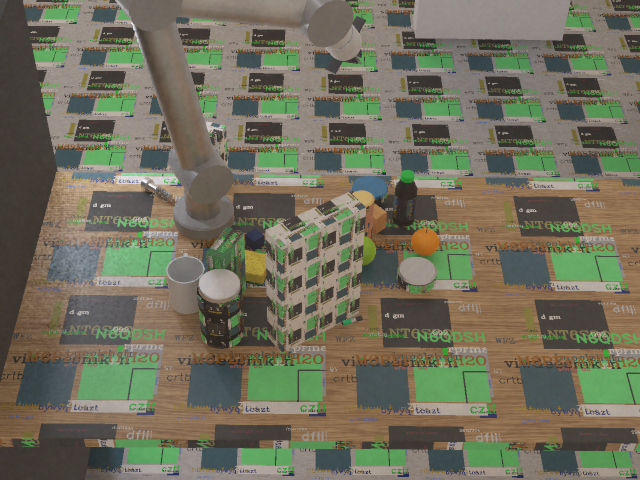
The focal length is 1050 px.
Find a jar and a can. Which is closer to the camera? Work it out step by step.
Jar: at (220, 308), depth ≈ 203.7 cm
Can: at (373, 187), depth ≈ 244.1 cm
Comparison: 203.7 < 244.1
Closer: jar
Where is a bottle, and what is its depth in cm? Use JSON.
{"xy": [405, 199], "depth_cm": 234.0}
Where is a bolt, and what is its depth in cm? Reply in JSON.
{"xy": [155, 189], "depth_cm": 243.8}
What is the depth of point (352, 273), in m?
2.101
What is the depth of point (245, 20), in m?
2.002
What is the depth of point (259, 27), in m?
4.499
